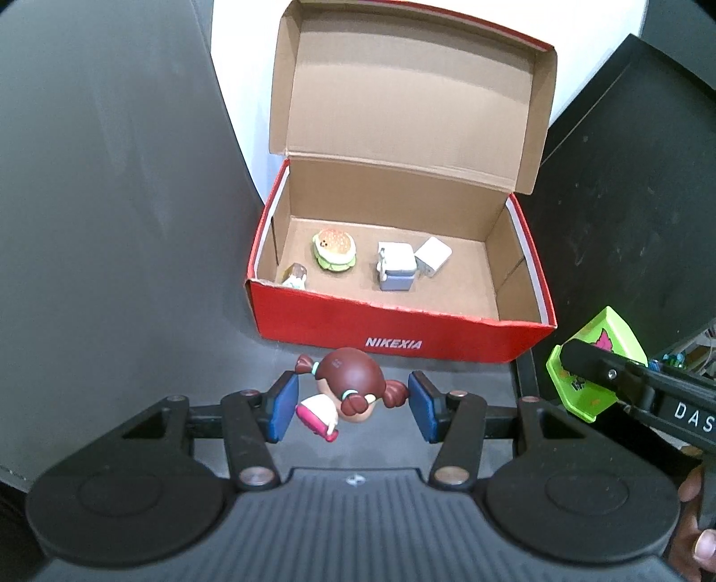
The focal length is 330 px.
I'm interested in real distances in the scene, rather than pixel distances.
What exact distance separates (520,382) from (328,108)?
40.1 cm

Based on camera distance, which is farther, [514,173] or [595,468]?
[514,173]

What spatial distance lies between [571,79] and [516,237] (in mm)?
283

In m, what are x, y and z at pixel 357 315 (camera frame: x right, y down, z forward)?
(0.002, 0.016, 0.290)

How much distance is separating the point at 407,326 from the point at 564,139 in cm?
37.4

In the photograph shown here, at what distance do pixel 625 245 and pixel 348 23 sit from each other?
417mm

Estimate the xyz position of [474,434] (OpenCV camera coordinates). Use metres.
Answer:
(0.030, 0.035, 0.074)

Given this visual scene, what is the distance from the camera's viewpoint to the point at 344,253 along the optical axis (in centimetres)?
40.3

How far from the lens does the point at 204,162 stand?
0.272 metres

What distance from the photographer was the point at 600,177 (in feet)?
1.008

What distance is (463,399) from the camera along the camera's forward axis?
97mm

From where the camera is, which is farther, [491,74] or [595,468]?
[491,74]

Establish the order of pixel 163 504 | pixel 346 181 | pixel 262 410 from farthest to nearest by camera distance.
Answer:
pixel 346 181 > pixel 262 410 > pixel 163 504

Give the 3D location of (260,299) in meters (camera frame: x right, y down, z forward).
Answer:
(-0.085, 0.001, 0.287)

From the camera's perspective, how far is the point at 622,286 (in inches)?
10.50

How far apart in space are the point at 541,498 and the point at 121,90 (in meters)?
0.289

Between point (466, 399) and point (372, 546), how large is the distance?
0.065 m

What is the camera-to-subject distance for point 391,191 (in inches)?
16.44

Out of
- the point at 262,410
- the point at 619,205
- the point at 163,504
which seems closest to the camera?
the point at 163,504

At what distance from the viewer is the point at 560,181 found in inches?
14.74

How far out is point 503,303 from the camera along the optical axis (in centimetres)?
38.8

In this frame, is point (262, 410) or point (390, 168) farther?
point (390, 168)

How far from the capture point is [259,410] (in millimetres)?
100
